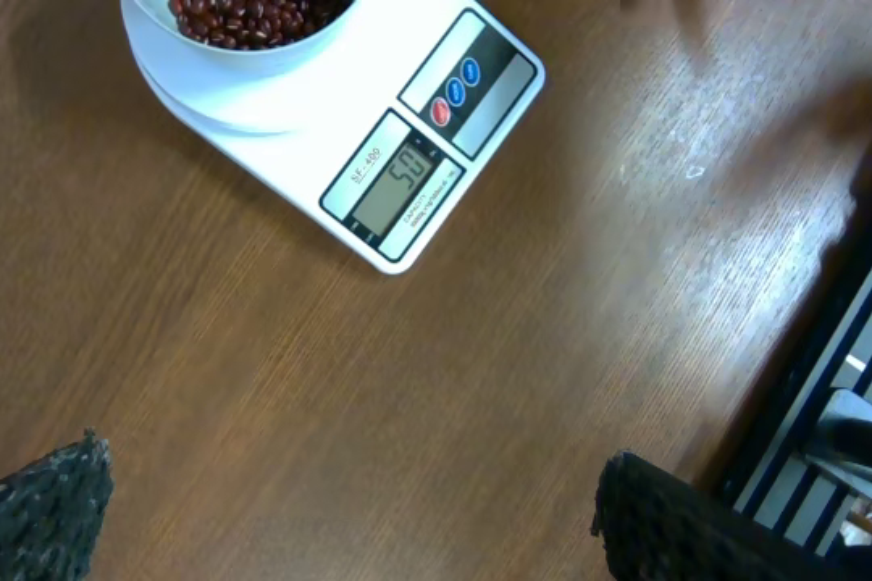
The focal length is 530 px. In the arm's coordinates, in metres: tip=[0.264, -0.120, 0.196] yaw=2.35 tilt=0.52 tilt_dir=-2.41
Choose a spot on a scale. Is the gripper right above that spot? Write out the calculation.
Scale: at (410, 154)
Where the gripper would land: (351, 371)
Error right in the image ~ 0.031 m
Error up in the image ~ 0.123 m
Image right, in the arm's axes = (cos(yaw), sin(yaw)) = (cos(2.35), sin(2.35)) = (-0.703, 0.711)
Image up, in the arm's axes = (-sin(yaw), cos(yaw)) = (-0.711, -0.703)
Move = error right * image right + error up * image up = 0.031 * (-0.703, 0.711) + 0.123 * (-0.711, -0.703) = (-0.109, -0.064) m
Goal = tip + move = (0.264, -0.120) + (-0.109, -0.064) = (0.155, -0.184) m
Distance to move = sqrt((-0.109)**2 + (-0.064)**2) = 0.126 m
Lined up (within 0.02 m)? 0.126 >= 0.02, so no
